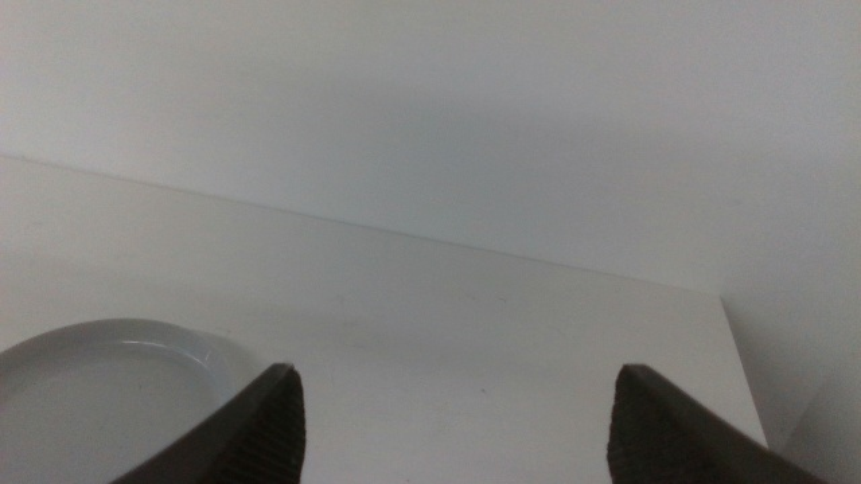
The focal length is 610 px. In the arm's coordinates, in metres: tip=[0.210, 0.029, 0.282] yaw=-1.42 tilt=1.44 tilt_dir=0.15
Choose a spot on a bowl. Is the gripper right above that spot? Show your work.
Bowl: pixel (109, 390)
Going straight down, the gripper lands: below the picture
Offset right in the picture: about -0.234 m
Offset up in the picture: about 0.261 m
Picture right, in the arm's axes = (cos(yaw), sin(yaw)) = (cos(-1.42), sin(-1.42)) = (0.150, -0.989)
Picture up, in the arm's axes = (-sin(yaw), cos(yaw)) = (0.989, 0.150)
Move = offset right * picture right + offset up * picture up = -0.234 * (0.150, -0.989) + 0.261 * (0.989, 0.150) = (0.223, 0.271) m
New position = tip + move = (0.210, 0.029) + (0.223, 0.271) = (0.433, 0.300) m
Length of the move = sqrt(0.223^2 + 0.271^2) = 0.351 m
Lined up (within 0.02 m)? 0.351 >= 0.02, so no
